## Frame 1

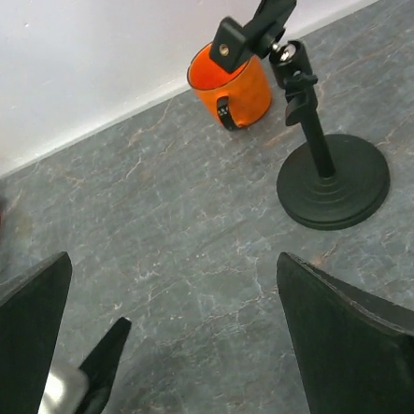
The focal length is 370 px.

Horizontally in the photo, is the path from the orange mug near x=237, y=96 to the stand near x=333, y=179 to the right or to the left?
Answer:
right
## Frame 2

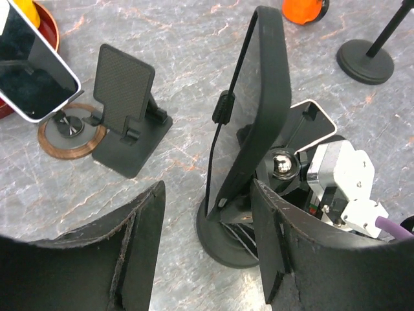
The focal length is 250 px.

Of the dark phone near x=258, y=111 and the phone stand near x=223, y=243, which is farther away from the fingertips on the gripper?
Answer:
the phone stand
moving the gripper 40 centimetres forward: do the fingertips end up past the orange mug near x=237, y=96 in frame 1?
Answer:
yes
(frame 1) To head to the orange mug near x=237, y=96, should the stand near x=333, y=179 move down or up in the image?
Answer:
up
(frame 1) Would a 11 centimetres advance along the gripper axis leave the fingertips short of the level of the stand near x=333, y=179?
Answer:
yes
